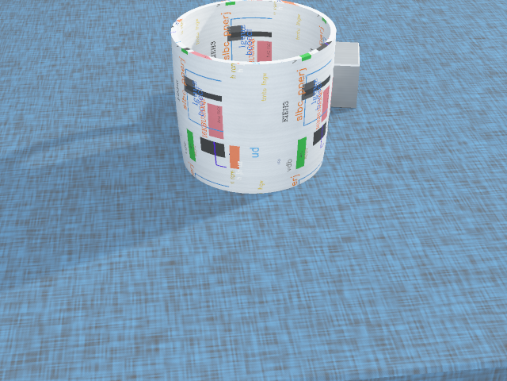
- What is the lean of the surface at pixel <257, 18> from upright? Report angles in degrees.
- 0°.
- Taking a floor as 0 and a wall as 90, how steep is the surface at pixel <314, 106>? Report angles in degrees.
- 89°.
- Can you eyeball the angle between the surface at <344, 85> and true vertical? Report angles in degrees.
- 0°.
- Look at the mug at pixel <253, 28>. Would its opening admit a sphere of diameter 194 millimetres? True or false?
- False.
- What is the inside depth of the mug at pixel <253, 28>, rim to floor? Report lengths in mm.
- 83 millimetres.
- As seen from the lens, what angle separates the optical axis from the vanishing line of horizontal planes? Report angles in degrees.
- 34°.
